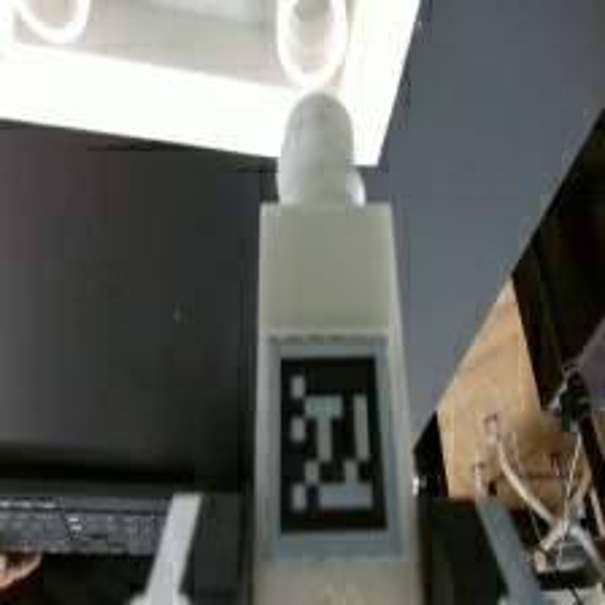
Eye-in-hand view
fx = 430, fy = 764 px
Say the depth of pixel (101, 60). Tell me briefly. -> 7.9 inches or so.
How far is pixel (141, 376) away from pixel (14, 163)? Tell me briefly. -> 6.2 inches or so.
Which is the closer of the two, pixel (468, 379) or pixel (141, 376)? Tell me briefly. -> It looks like pixel (141, 376) is nearer.
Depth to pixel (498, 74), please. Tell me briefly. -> Depth: 10.1 inches.
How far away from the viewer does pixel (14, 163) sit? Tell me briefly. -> Roughly 10.3 inches.
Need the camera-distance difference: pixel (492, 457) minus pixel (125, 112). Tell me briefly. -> About 88.5 inches.
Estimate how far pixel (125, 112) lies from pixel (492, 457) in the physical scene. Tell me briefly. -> Close to 102.1 inches.
